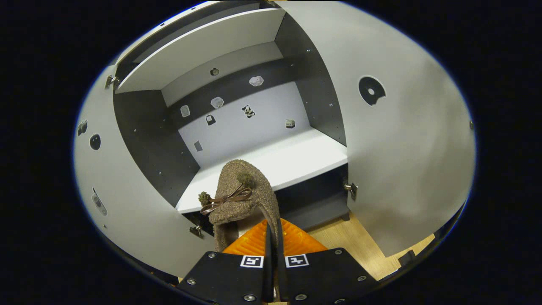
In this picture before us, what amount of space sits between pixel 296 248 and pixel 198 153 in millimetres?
618

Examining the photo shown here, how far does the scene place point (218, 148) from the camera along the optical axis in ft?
1.883

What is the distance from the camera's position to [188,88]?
0.416 m

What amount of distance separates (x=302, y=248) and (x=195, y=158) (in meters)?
0.644

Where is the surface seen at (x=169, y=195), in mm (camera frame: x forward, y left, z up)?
(382, 387, -171)

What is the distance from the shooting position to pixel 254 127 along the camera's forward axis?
548 millimetres

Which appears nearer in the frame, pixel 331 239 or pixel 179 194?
pixel 331 239

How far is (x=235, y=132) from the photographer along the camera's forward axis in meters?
0.549

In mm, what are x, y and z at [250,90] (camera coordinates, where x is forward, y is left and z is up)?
(469, 81, 293)

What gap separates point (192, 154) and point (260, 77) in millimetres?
496

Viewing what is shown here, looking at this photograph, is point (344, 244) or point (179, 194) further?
point (179, 194)

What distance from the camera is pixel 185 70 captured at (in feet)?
1.188

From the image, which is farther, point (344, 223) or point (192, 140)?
point (192, 140)

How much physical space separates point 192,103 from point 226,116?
0.171m

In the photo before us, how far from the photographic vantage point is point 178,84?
39.2 centimetres

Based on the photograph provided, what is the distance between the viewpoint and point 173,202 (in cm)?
38.8

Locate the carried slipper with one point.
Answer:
[241, 199]

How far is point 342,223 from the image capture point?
384 millimetres
